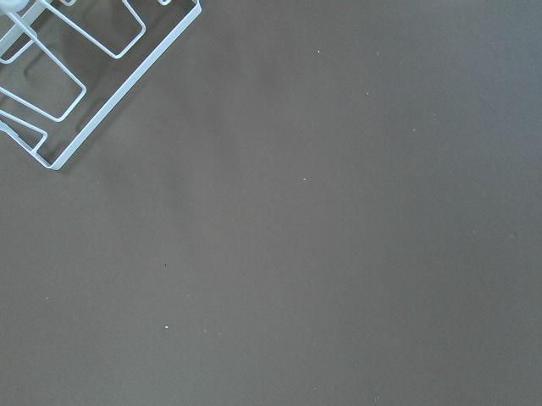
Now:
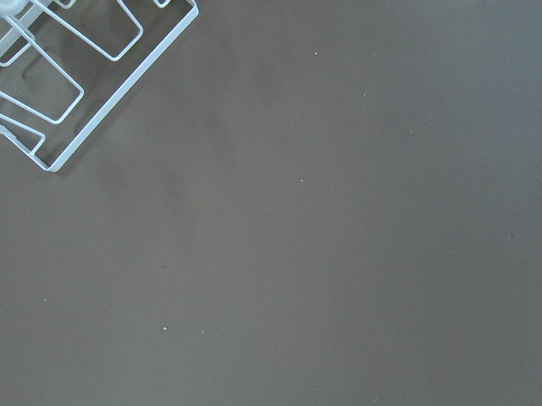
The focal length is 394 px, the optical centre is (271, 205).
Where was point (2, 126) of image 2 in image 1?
[4, 123]
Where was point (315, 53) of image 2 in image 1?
[318, 52]
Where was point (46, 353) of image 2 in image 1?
[47, 351]
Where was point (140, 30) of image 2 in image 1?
[142, 27]
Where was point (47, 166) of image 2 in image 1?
[49, 164]
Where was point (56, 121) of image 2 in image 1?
[58, 118]
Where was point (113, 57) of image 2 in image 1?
[116, 55]
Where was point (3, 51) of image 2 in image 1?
[5, 48]
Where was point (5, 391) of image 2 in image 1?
[6, 389]
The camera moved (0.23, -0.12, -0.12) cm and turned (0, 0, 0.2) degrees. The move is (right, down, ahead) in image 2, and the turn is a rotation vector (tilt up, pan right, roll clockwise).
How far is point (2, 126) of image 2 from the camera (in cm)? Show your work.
Same point in image 1: (4, 123)
Lens distortion: small
Without the rotation = (4, 123) rotated by (0, 0, -0.2) degrees = (4, 124)
Parallax in x = 4 - 2 = 2 px, too small to triangulate
Depth ≈ 39.9 cm
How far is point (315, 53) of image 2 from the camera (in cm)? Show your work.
Same point in image 1: (318, 52)
Lens distortion: small
Without the rotation = (318, 52) rotated by (0, 0, -0.2) degrees = (317, 52)
Parallax in x = 317 - 315 = 2 px, too small to triangulate
Depth ≈ 40.4 cm
